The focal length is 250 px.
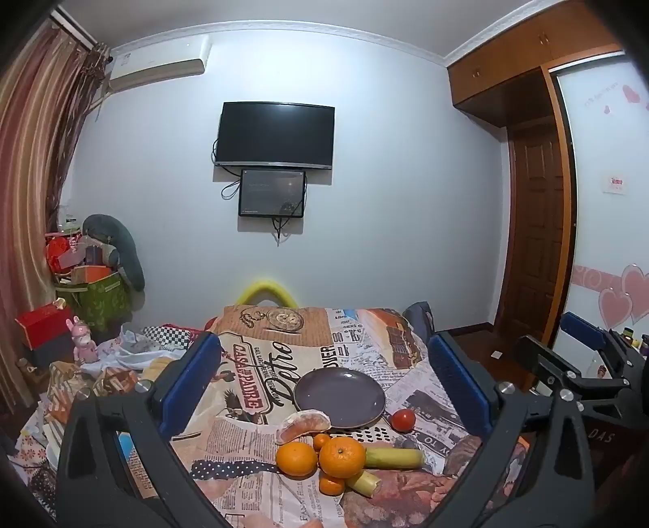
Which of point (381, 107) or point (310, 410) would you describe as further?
point (381, 107)

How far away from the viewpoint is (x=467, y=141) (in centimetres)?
172.2

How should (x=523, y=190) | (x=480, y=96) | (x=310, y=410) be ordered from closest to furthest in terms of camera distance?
(x=310, y=410) → (x=480, y=96) → (x=523, y=190)

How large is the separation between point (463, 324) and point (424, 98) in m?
1.997

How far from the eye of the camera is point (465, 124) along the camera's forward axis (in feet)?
5.546

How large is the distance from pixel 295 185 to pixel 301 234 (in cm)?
31.8

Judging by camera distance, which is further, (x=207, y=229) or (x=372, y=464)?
(x=207, y=229)

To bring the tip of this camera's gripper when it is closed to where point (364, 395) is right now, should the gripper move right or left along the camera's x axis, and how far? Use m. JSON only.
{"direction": "right", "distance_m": 0.085}

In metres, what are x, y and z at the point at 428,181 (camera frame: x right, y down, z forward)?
(0.776, -0.601, 1.699)

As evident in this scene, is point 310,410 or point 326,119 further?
point 326,119

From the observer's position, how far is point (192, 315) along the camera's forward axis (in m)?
1.500

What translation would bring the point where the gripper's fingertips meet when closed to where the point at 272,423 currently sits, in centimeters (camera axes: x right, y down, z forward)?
(-10.0, 27.0, 26.2)

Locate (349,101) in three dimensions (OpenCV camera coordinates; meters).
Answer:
(0.168, -1.116, 1.483)

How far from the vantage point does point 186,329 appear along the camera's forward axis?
3.016 feet

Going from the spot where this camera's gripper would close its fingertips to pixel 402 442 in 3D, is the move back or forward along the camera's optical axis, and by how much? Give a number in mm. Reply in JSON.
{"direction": "forward", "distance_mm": 231}

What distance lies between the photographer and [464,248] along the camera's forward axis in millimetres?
1868

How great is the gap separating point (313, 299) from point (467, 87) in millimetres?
2069

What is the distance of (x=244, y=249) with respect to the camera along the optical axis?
4.970 ft

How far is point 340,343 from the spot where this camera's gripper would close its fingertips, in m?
0.648

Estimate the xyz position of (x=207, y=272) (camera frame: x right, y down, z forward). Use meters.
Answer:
(-0.758, 0.069, 1.483)

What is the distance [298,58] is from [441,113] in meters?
1.205

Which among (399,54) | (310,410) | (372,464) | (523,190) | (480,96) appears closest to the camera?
(372,464)

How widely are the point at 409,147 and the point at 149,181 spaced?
1840mm

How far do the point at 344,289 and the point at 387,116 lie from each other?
1.293m

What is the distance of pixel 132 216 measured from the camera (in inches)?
51.12

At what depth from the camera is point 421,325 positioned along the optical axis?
159.8 centimetres

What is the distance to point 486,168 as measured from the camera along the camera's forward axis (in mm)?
1803
